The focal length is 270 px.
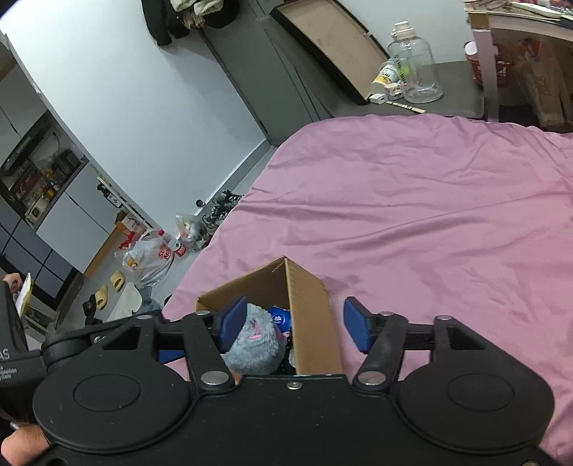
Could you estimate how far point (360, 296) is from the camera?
1.052 ft

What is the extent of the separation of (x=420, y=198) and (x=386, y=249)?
10.4 centimetres

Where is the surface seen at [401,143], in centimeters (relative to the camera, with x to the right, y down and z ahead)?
(20.6, -17.7, 46.2)

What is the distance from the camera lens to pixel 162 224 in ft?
4.373

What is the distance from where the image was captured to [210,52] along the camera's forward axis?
4.083ft

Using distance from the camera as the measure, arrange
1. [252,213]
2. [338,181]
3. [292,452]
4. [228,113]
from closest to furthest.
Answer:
[292,452] → [338,181] → [252,213] → [228,113]

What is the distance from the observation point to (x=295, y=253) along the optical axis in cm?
41.2

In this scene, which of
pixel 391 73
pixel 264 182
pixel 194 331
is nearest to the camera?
pixel 194 331

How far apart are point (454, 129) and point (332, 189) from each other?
267 millimetres

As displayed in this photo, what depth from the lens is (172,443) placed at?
0.034 m

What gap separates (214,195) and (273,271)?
1335 mm

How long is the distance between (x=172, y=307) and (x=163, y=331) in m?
0.460

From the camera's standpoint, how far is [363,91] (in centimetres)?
69.3

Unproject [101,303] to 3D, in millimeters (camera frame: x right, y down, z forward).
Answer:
(-1367, 480, 1499)

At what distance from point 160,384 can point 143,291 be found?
5.221ft

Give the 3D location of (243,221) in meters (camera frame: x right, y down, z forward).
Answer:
(-0.103, -0.030, 0.539)

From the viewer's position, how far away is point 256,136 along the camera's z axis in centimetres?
165.9

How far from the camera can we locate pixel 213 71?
4.304 ft

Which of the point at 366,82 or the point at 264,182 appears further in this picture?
the point at 366,82

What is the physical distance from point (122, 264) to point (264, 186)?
3.597 feet

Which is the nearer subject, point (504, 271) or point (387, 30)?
point (504, 271)

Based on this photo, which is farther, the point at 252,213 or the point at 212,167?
the point at 212,167

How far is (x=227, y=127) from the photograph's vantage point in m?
1.490
